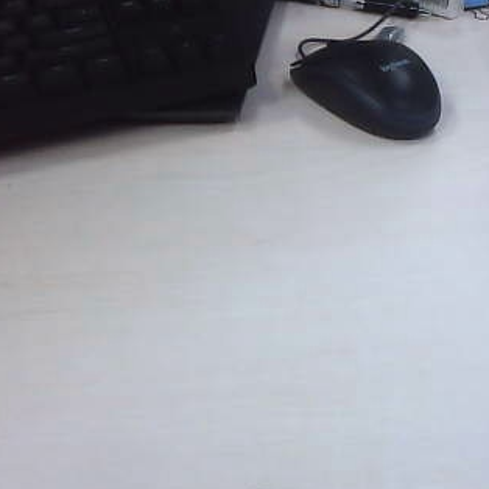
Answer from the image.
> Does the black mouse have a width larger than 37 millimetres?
Yes.
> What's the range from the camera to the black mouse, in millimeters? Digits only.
407
